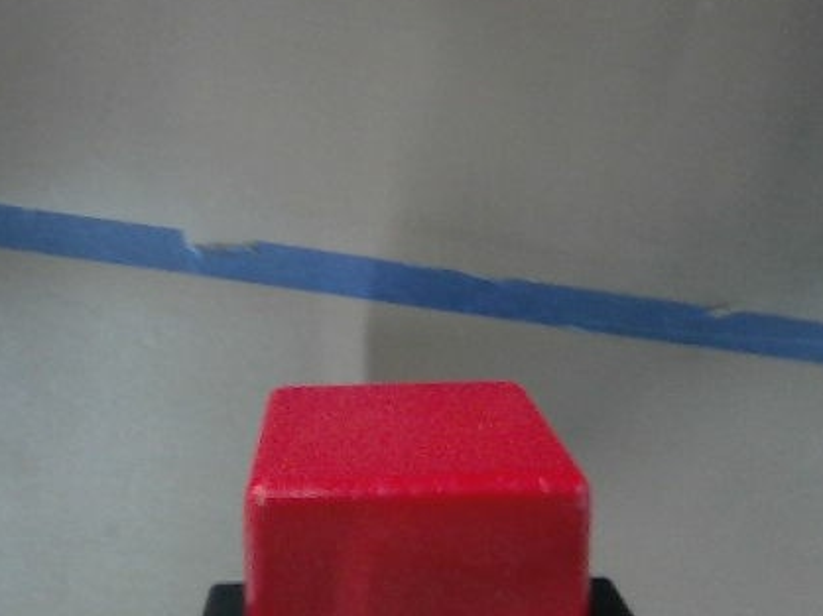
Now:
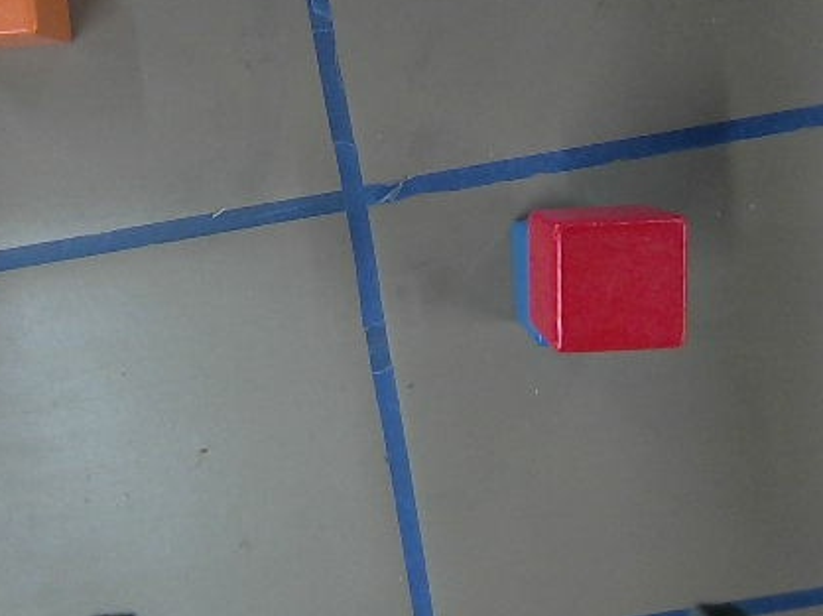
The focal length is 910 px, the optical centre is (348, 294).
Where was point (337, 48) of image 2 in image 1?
out of view
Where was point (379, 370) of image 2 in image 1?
out of view
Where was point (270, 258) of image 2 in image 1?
[781, 424]
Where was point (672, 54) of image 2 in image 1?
out of view
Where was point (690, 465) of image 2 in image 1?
out of view
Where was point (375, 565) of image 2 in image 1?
out of view
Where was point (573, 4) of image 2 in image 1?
out of view
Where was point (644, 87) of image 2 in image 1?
out of view
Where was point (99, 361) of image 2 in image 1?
hidden
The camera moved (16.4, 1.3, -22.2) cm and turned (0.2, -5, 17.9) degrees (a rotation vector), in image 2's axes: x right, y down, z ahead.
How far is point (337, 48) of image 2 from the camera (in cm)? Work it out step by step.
Same point in image 1: out of view, so can't triangulate
Estimated depth ≈ 41.1 cm
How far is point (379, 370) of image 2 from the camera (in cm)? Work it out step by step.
Same point in image 1: out of view, so can't triangulate
Estimated depth ≈ 43.9 cm
